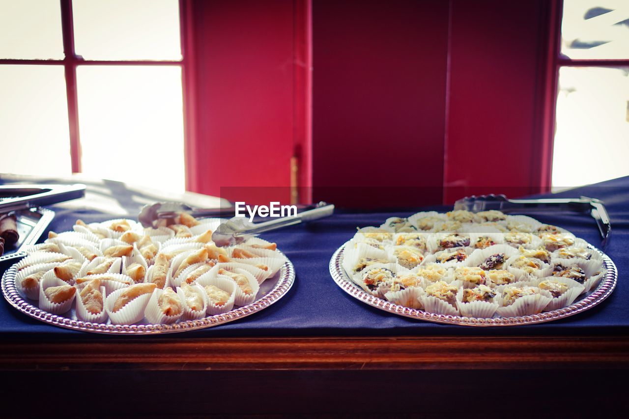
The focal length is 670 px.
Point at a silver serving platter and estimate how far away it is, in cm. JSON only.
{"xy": [478, 322], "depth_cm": 81.5}
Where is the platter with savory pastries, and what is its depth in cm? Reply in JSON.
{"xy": [473, 268], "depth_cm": 91.8}
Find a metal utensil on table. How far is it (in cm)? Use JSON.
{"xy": [541, 206], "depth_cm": 118.1}
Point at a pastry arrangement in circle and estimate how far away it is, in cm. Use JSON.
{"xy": [143, 271], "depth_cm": 91.8}
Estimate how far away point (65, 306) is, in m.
0.849
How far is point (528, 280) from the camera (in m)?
0.907
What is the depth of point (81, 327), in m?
0.803
